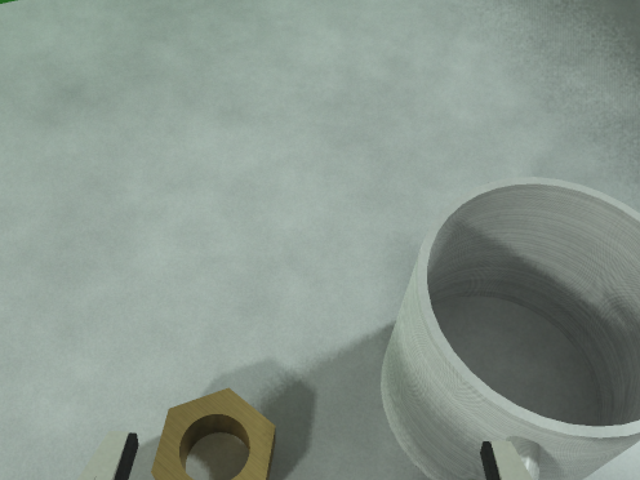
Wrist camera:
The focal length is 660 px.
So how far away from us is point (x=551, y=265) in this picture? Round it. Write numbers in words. Twenty-six centimetres.
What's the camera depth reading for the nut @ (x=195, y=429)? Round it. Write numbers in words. Twenty-four centimetres.
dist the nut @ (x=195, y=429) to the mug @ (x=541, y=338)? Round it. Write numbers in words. Fifteen centimetres.
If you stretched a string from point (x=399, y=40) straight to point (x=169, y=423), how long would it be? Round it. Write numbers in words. Twenty-six centimetres.
